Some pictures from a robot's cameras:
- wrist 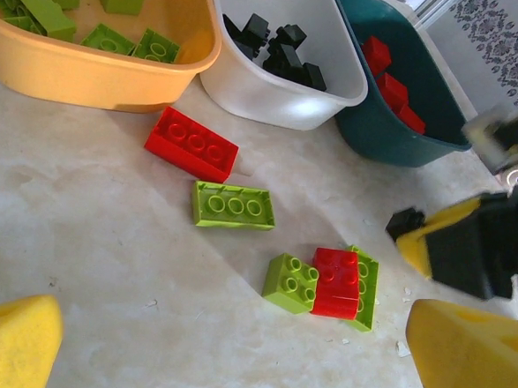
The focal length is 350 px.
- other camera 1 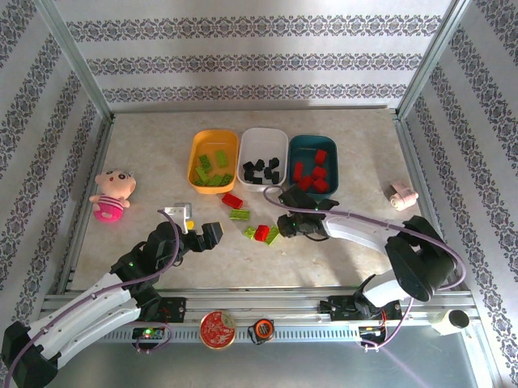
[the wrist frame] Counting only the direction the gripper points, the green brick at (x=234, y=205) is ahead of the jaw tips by 16 centimetres.
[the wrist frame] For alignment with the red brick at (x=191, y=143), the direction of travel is left.
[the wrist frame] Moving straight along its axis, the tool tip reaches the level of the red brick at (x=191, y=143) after 18 centimetres.
